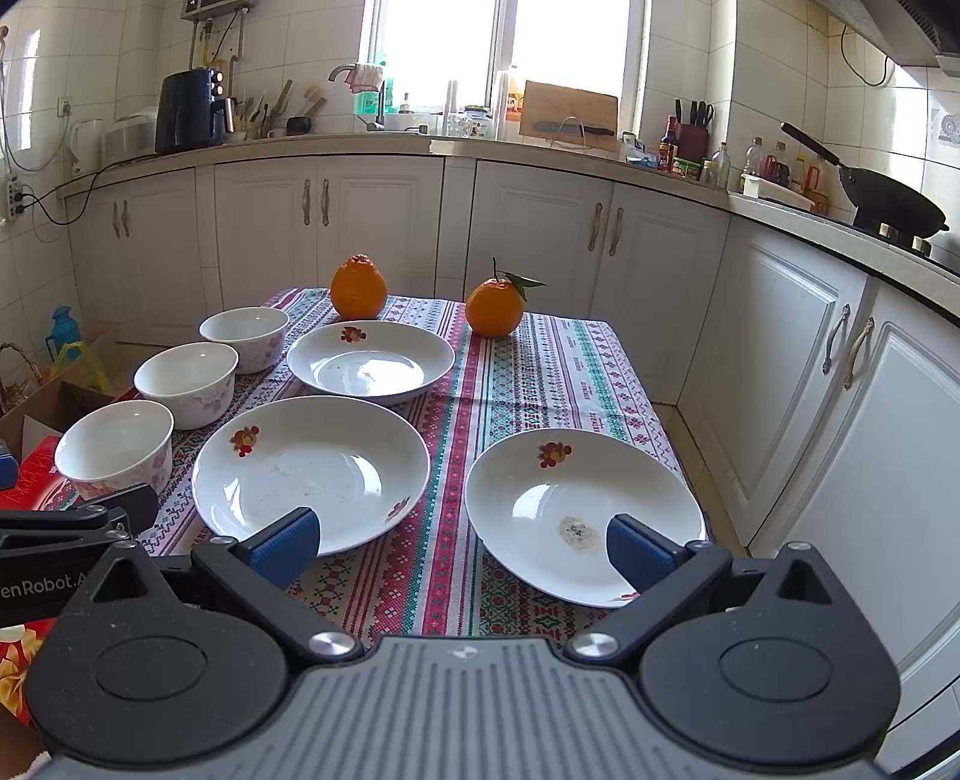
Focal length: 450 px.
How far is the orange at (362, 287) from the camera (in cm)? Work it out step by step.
Real size ≈ 7.9 cm
Edge pixels: (333, 307), (381, 275)
Size in pixels = √((381 − 333)² + (307 − 275)²) = 58 px
Depth = focal length × real size / size in pixels = 450 × 7.9 / 58 = 61.3 cm
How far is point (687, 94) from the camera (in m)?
1.23
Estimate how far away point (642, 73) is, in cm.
124.6
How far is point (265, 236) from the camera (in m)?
1.22
